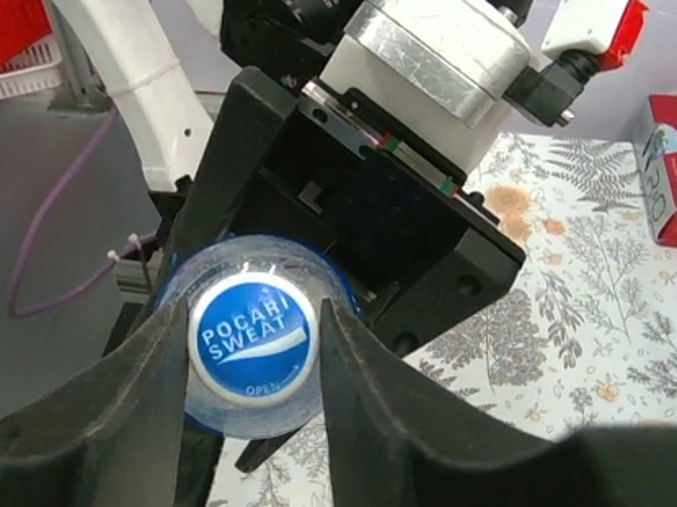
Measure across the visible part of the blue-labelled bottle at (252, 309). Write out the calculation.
True span: about 4.9 cm
Opposite edges: (217, 430), (274, 238)
Apparent span = sqrt((274 - 217)^2 + (430 - 238)^2) = 200 px
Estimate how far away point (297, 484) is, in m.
0.489
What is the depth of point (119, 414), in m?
0.080
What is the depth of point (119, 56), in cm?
46.6
